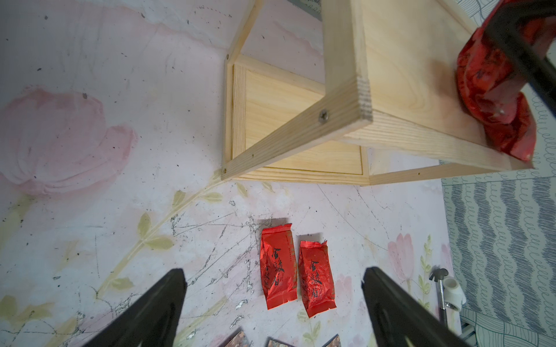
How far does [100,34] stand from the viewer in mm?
234

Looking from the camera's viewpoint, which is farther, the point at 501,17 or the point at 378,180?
the point at 378,180

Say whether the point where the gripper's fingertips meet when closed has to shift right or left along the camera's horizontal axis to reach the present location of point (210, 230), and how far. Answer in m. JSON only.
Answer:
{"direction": "left", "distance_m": 0.086}

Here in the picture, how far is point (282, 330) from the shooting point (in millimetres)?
291

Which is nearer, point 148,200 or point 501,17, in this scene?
point 501,17

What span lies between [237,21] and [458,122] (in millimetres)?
341

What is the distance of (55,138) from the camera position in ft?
0.663

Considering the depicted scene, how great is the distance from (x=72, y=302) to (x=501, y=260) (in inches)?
35.88

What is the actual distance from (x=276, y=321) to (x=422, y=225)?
468 mm

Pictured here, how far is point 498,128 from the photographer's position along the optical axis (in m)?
0.198

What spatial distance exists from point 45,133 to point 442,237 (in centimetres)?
83.9

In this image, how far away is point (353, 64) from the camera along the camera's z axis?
3.39 inches

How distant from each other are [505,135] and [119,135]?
0.423 metres

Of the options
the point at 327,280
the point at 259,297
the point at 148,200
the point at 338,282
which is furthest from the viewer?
the point at 338,282

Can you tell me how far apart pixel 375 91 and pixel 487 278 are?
2.581ft

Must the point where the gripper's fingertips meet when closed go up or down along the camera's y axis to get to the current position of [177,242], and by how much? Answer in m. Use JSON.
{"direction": "down", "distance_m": 0.035}

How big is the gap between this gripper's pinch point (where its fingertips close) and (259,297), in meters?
0.224

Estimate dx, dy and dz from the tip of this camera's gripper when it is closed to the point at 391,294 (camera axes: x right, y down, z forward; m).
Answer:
(0.045, -0.005, -0.019)

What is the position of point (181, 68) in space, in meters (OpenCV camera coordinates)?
(-0.131, -0.133, 0.275)

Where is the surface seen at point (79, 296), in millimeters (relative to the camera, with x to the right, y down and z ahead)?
(-194, 119, 194)

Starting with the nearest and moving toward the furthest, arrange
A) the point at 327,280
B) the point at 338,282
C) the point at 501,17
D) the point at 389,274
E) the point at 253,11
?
the point at 501,17 < the point at 253,11 < the point at 327,280 < the point at 338,282 < the point at 389,274

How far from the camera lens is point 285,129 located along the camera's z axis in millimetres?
133

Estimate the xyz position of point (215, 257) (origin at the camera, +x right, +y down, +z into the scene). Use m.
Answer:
(-0.079, 0.110, 0.260)

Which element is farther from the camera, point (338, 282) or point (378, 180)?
point (378, 180)

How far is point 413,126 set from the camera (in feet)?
0.449

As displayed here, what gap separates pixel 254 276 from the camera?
283 mm

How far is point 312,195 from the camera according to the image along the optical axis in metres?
0.357
